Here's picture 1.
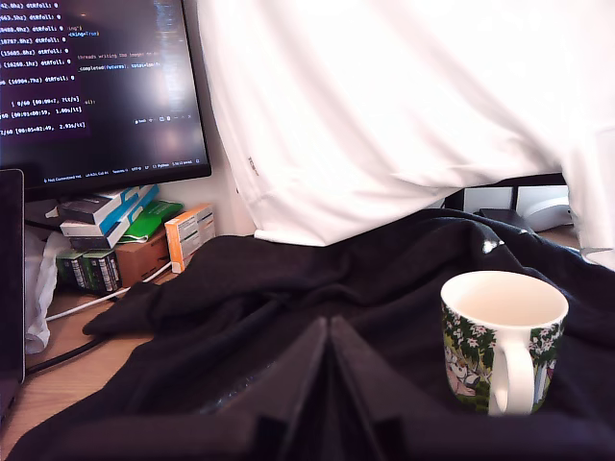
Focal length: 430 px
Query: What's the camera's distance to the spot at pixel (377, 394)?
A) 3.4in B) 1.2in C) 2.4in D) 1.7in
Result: A
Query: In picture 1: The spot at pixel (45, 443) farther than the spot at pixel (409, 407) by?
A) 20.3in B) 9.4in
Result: B
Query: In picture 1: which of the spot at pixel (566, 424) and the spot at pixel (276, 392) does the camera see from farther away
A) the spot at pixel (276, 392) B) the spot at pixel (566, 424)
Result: A
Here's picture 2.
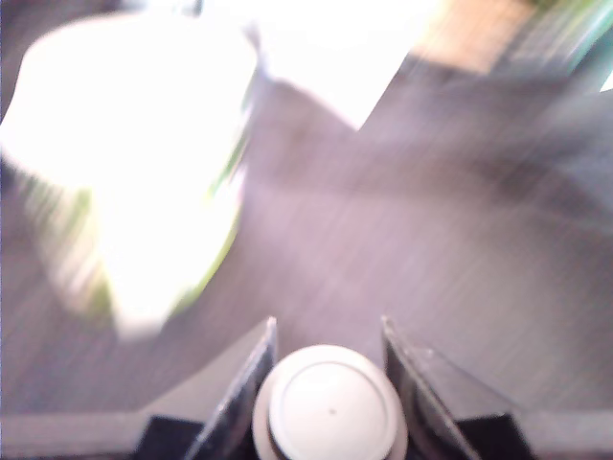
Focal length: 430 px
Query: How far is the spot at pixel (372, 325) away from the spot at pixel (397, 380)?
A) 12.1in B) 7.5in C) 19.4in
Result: B
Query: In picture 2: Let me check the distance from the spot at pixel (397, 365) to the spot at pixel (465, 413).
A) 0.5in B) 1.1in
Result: B
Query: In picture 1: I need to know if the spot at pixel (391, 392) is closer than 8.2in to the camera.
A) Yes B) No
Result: A
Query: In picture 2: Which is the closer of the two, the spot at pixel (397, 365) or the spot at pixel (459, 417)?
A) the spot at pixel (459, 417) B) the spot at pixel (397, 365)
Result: A
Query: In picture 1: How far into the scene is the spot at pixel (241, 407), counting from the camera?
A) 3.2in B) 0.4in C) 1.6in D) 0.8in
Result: A
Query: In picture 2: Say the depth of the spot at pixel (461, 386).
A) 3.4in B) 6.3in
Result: A
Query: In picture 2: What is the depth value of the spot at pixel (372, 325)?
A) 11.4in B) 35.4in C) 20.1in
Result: A
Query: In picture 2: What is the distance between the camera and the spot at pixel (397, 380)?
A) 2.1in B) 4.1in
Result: B
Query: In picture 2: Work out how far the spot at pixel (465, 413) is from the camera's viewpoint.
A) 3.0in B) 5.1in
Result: A
